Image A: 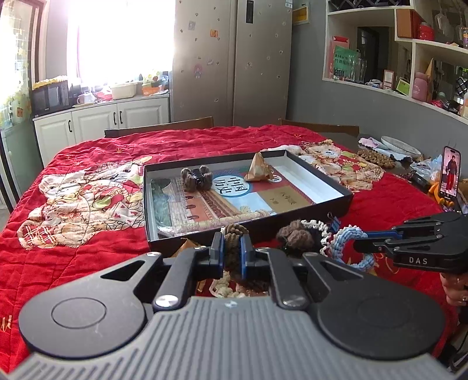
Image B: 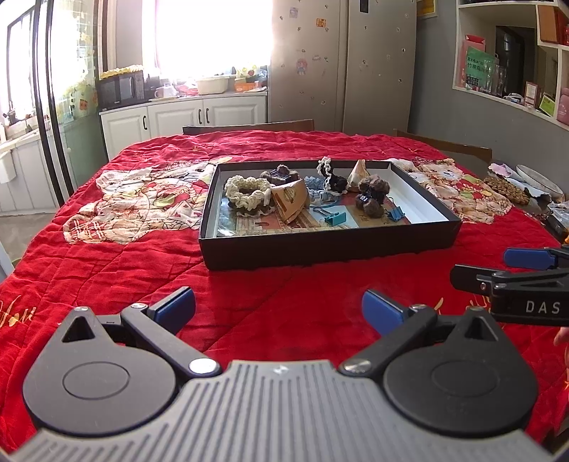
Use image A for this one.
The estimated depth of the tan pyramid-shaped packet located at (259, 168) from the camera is 415 mm.
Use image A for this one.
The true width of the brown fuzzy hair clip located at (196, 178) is 55 mm.
